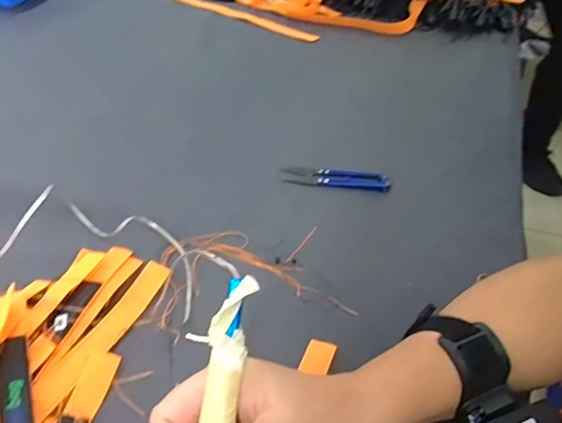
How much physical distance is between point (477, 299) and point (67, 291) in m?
0.306

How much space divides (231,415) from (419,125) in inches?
27.99

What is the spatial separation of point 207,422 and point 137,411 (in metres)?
0.103

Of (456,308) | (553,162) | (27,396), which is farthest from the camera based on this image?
(553,162)

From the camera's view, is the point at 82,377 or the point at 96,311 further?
the point at 96,311

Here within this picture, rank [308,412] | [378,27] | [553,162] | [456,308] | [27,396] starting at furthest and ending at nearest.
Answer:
1. [553,162]
2. [378,27]
3. [456,308]
4. [27,396]
5. [308,412]

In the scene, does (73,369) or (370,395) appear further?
(73,369)

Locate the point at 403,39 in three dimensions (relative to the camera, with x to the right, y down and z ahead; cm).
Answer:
(21.0, -29.5, 81.4)

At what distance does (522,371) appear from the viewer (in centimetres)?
30.8

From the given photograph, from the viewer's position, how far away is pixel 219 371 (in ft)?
0.769

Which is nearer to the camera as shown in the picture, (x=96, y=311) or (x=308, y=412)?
(x=308, y=412)

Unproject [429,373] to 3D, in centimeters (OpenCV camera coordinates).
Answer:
(8.8, 9.6, 28.0)

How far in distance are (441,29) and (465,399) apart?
72.6cm

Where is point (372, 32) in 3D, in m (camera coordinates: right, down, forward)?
(0.157, -0.306, 0.809)

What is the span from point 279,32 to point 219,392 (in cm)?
69.2

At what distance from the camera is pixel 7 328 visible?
0.323 m

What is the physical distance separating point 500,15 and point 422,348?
77.9 centimetres

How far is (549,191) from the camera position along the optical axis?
65.98 inches

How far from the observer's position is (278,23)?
2.647 ft

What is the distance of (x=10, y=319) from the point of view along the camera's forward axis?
1.080ft

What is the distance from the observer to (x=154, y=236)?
0.429 meters

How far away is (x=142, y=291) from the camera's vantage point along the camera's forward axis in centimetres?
37.8

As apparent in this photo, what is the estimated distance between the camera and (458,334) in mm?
300
